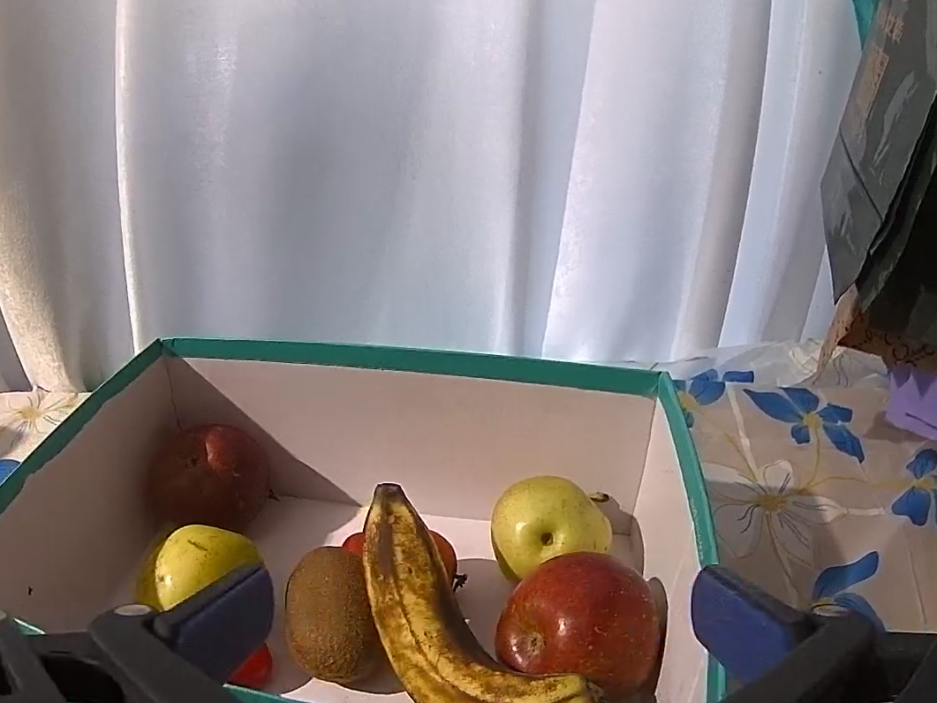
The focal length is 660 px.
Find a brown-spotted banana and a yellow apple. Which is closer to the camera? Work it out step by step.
Brown-spotted banana: at (440, 661), depth: about 24.6 cm
Yellow apple: at (543, 517), depth: about 30.8 cm
Comparison: 24.6 < 30.8
Closer to the camera: brown-spotted banana
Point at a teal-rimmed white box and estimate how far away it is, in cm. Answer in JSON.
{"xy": [347, 418], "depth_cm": 36.0}
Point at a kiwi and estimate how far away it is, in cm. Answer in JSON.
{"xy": [332, 637], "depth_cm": 26.8}
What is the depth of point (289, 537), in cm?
36.8
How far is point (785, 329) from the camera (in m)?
0.550
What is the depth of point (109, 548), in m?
0.312
